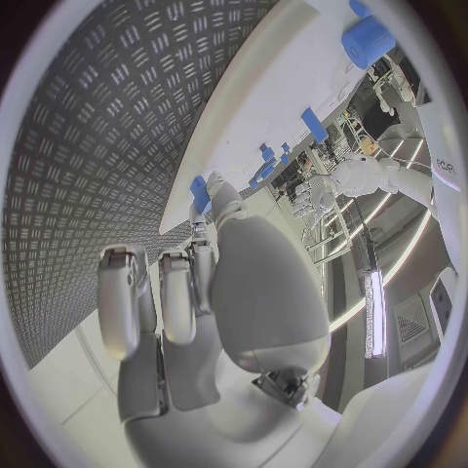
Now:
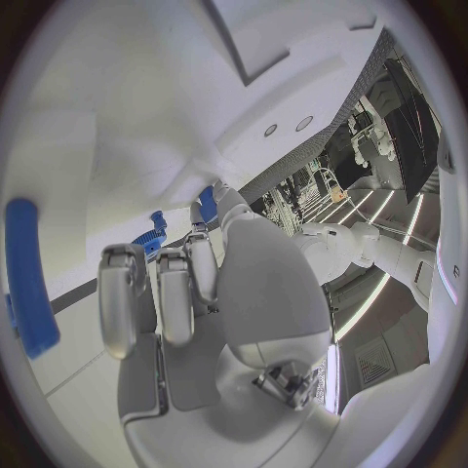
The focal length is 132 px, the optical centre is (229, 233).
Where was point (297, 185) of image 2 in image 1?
[331, 137]
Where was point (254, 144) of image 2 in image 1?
[325, 109]
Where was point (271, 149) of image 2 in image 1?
[328, 110]
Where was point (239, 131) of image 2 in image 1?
[324, 104]
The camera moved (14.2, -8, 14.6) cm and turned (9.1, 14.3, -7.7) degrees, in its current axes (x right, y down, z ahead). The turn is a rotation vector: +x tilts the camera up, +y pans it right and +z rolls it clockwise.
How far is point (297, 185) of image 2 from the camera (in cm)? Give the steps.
In image 1: (331, 137)
Lens distortion: too large to triangulate
Estimated depth ~ 65.8 cm
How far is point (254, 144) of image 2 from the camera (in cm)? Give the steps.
In image 1: (325, 109)
Lens distortion: too large to triangulate
Estimated depth ~ 11.0 cm
